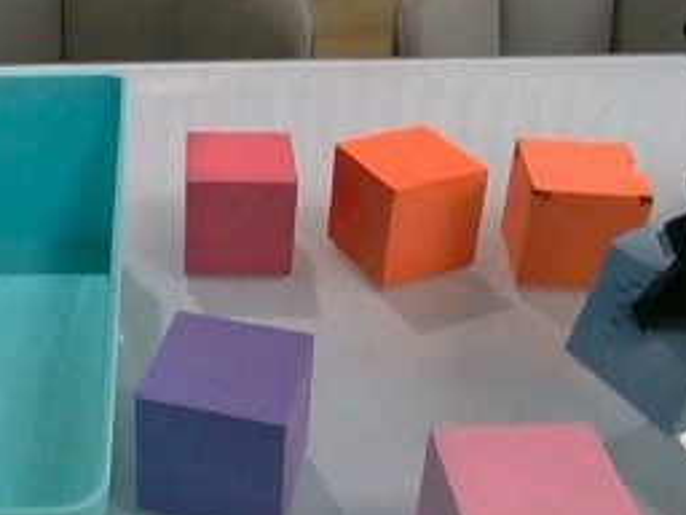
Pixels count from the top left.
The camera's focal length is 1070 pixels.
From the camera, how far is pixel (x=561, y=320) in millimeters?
Maybe 584 mm.
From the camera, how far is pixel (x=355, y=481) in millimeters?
Maybe 465 mm.
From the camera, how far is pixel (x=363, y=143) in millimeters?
Maybe 595 mm.
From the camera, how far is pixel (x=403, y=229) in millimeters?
Maybe 573 mm.
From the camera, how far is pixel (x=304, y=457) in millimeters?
Maybe 472 mm.
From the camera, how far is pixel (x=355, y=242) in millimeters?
Maybe 601 mm.
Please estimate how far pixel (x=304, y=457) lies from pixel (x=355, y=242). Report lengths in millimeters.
Just about 162 mm.
